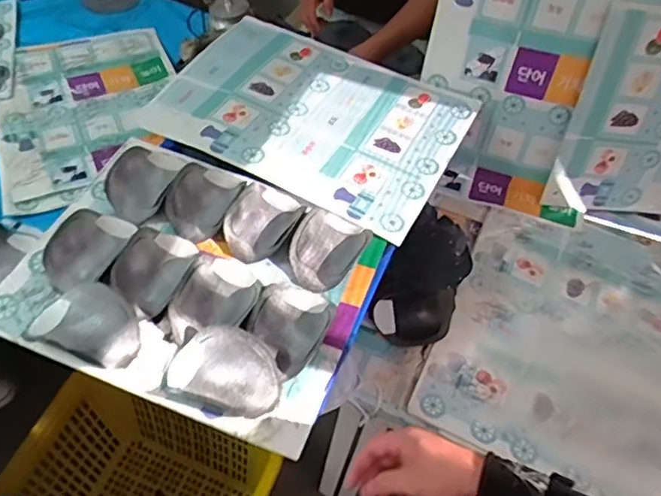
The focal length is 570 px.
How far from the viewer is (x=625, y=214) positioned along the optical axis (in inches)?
49.99

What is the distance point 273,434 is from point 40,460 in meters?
0.821

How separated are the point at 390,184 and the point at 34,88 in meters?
0.851

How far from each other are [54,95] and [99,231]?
1.969 ft

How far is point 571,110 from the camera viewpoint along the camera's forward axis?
111.7 centimetres

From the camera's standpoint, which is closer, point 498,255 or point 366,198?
point 366,198

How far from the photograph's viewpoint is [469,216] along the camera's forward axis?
3.942ft

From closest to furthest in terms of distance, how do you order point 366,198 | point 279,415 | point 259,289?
1. point 279,415
2. point 259,289
3. point 366,198

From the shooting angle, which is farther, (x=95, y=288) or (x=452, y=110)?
(x=452, y=110)

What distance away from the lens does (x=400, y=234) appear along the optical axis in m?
0.910

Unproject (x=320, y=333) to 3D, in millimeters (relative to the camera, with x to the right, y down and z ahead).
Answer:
(-14, 116, 777)

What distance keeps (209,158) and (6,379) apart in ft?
3.109

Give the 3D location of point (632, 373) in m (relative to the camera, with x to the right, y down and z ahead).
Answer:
(0.537, 0.224, 1.024)

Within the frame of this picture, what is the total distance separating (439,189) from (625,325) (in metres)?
0.445

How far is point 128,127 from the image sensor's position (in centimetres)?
123.6

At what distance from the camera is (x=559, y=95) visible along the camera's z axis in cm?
110.1

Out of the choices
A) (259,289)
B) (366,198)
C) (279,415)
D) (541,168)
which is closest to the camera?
(279,415)

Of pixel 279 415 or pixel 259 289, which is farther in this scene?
pixel 259 289

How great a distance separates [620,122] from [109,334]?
101.1 centimetres

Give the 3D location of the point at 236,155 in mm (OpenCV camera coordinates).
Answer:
(-158, -155, 966)

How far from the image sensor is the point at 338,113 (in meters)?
1.055

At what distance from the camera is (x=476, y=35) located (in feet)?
3.491

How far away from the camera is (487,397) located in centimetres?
94.1
